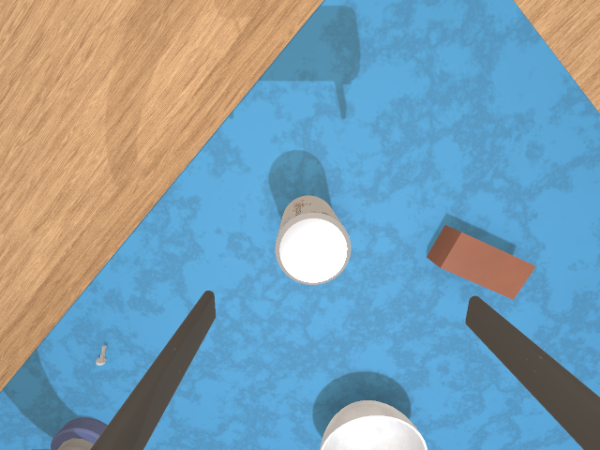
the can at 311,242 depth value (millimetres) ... 236
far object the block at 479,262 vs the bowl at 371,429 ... bowl
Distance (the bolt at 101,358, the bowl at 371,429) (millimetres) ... 412
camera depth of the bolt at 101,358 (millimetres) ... 392
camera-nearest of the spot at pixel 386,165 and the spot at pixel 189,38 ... spot at pixel 386,165
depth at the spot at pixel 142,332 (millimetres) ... 392
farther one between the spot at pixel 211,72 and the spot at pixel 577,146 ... spot at pixel 211,72
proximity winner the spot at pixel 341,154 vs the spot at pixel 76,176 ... spot at pixel 341,154
